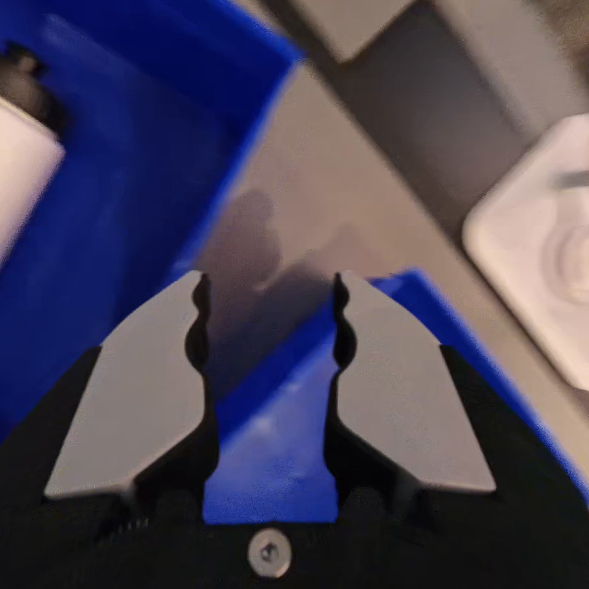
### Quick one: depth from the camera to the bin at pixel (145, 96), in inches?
Around 10 inches.

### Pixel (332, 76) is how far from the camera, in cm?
Around 29 centimetres.

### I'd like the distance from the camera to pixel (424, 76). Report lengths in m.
Around 0.30 metres.

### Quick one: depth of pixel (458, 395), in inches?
Around 3 inches.

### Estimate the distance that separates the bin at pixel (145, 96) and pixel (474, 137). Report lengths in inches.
Around 10 inches.

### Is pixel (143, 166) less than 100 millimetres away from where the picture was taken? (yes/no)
No.

